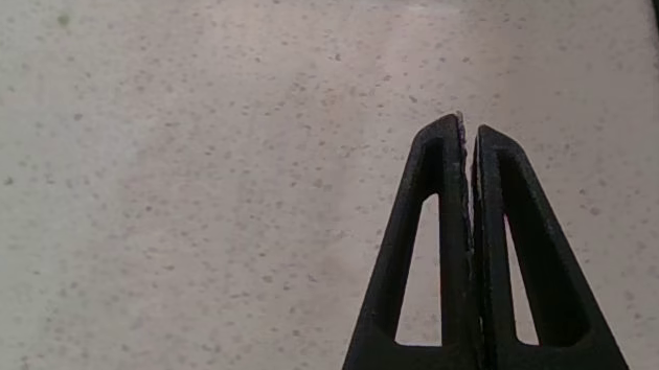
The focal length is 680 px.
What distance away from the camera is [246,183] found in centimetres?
32.7

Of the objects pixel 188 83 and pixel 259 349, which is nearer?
pixel 259 349

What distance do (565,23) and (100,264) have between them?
26.5 cm

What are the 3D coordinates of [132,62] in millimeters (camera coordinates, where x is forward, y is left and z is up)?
(368, 103, 65)

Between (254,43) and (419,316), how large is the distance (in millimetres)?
172

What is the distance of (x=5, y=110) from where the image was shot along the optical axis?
35.9cm

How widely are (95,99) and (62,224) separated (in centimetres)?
7.0

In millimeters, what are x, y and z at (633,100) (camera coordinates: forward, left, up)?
(332, -154, 43)

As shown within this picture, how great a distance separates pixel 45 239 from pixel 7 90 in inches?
3.67

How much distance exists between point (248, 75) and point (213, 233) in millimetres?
90

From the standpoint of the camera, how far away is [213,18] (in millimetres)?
379

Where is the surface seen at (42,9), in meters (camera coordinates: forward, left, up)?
(0.391, 0.158, 0.098)

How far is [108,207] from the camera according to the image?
327 mm

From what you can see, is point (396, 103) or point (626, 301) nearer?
point (626, 301)

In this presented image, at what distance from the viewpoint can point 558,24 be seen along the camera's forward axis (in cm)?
36.1

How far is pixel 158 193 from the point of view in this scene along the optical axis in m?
0.328

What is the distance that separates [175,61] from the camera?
0.366 meters

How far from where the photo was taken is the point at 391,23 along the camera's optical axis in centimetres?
36.9

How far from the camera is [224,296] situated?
0.300 meters

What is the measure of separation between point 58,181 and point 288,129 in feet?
0.366
